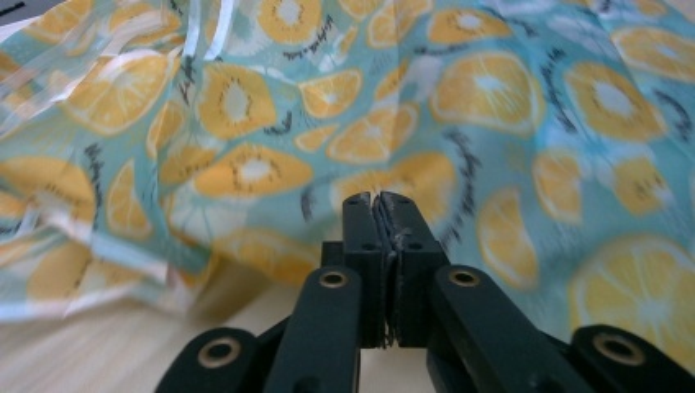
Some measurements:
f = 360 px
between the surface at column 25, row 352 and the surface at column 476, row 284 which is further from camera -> the surface at column 25, row 352
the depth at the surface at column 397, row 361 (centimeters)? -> about 14cm
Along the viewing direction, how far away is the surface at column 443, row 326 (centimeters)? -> about 7cm
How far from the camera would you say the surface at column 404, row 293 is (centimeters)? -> about 8cm
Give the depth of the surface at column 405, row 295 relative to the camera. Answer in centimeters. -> about 8cm
